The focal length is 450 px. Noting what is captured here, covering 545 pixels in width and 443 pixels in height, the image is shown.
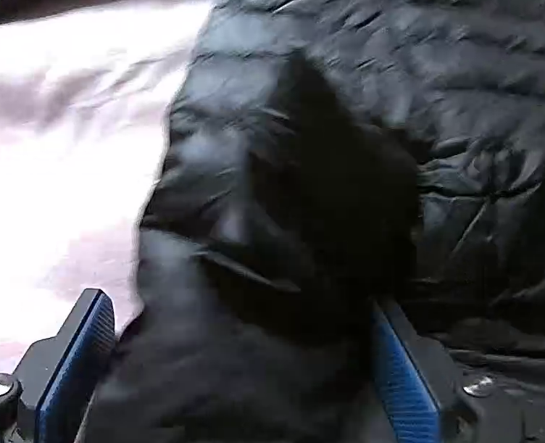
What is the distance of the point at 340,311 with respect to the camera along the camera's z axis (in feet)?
0.364

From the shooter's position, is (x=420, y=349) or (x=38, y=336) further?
(x=38, y=336)

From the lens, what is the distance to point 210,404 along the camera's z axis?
9.5cm

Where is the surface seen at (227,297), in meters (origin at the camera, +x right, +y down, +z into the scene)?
(-0.011, 0.019, 0.108)

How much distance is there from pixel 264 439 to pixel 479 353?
0.215 ft

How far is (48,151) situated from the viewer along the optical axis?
16.3cm

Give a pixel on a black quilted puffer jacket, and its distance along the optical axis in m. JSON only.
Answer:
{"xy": [485, 133], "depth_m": 0.149}

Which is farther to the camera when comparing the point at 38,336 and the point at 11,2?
the point at 11,2

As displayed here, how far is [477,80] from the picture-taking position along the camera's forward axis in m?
0.168

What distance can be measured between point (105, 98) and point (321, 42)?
0.100 meters

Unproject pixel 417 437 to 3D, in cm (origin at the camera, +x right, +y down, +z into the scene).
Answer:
(2.8, 4.1, 7.4)

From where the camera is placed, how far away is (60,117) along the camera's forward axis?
0.577ft

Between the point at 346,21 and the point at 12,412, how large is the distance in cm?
20.2

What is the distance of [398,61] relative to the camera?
17.6 centimetres

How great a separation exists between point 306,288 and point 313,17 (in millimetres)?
148

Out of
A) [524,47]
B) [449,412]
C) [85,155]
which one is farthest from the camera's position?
[524,47]

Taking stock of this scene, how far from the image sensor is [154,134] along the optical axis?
0.168 meters

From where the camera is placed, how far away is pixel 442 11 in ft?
0.662
